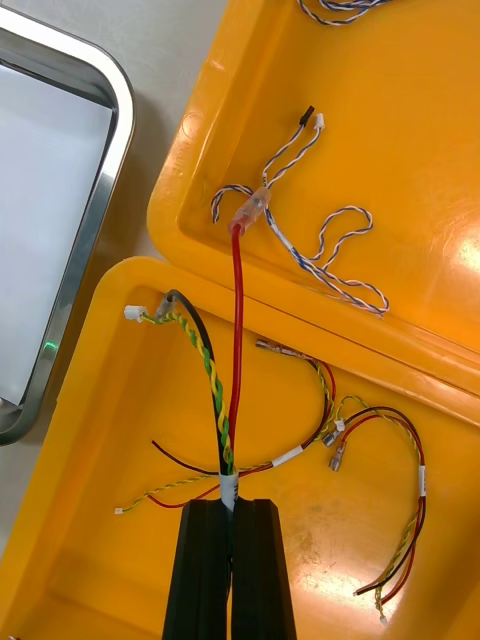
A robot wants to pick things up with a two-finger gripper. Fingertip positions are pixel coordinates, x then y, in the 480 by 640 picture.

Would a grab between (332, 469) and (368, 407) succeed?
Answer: No

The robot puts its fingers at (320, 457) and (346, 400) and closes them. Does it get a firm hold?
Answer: Yes

